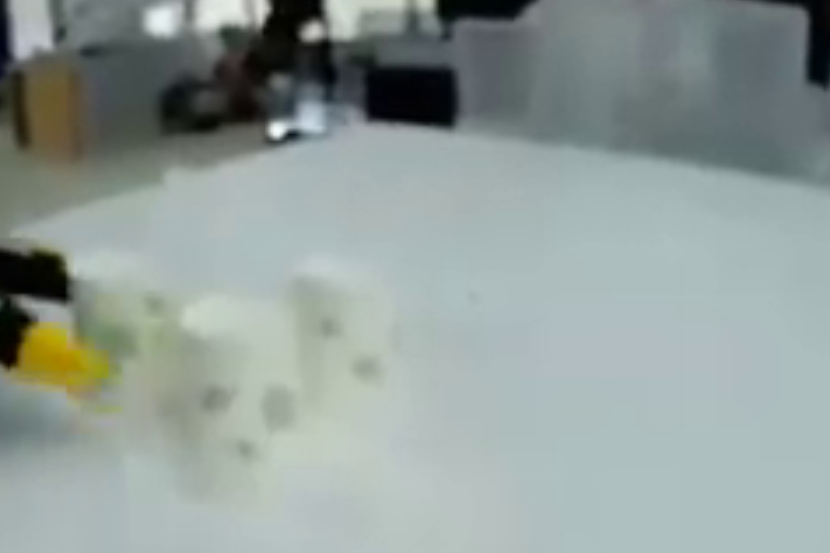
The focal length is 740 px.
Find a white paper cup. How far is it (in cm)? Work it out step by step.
Position in the image: (341, 309)
Edges: (338, 264), (356, 407)
Size in the image = √((356 − 338)² + (407 − 264)²) = 144 px
Physical size ≈ 7.0 cm
Depth = focal length × physical size / size in the image = 740 × 7.0 / 144 = 36.0 cm
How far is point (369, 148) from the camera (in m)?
1.093
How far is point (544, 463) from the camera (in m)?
0.347
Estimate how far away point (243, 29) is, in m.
5.581
